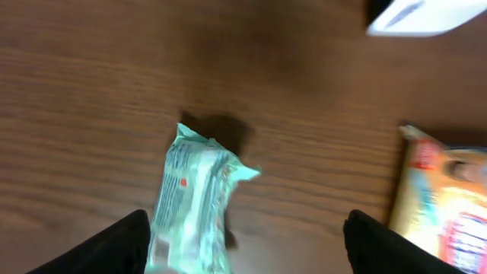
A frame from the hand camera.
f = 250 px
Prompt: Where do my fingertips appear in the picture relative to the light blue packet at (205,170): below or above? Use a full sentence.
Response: In the picture, the fingertips are below the light blue packet at (205,170).

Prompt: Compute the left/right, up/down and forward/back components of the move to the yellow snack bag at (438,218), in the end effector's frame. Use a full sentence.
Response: The fingertips will meet the yellow snack bag at (438,218) after a gripper-frame move of 0.157 meters to the right, 0.073 meters down and 0.078 meters forward.

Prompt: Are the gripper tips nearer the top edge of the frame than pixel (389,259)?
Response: Yes.

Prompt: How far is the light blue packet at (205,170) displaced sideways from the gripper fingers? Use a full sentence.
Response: The off-center distance of the light blue packet at (205,170) from the gripper centerline is 0.024 meters to the left.

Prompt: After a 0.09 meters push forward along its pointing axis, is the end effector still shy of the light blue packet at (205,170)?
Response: no

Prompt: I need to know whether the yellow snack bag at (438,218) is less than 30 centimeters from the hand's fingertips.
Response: yes

